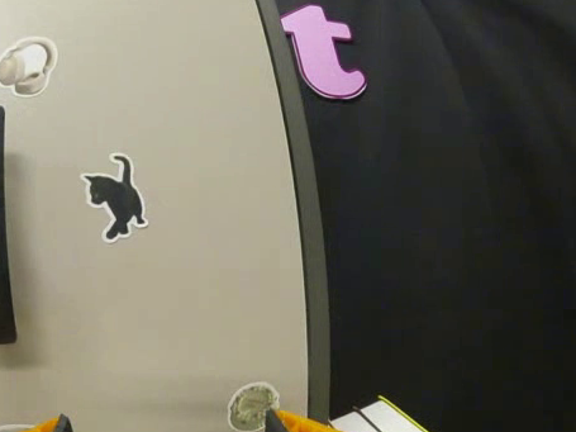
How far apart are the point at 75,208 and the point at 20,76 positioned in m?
0.13

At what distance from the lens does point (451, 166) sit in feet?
2.91

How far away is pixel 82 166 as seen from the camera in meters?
0.26

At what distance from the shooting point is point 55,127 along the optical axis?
0.25 meters

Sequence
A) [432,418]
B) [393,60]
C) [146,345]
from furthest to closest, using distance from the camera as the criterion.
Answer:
[393,60], [432,418], [146,345]

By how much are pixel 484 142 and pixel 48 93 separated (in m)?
0.95

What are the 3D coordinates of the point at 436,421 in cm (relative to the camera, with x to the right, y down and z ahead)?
(38.5, 51.1, 78.6)

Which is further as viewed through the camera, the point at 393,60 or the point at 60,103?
the point at 393,60

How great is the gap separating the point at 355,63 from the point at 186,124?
72.7 centimetres

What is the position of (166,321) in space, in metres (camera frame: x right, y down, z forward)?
(-0.082, 0.084, 0.263)

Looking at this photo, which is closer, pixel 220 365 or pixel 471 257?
pixel 220 365

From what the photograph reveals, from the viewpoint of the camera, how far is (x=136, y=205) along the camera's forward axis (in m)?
0.27

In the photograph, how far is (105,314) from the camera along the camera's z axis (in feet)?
0.82

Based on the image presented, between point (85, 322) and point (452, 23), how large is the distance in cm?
120.1

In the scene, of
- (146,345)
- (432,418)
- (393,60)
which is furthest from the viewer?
(393,60)

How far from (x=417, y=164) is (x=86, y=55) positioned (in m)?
0.75

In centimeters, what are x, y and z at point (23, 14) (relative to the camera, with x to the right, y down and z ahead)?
(-21.1, -20.7, 25.5)

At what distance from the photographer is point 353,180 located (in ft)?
2.74

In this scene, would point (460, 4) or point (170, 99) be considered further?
point (460, 4)

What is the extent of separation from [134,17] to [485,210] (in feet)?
2.82

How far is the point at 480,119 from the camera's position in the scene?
925 mm

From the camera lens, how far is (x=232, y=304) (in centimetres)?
27.9

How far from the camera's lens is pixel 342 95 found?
0.86m
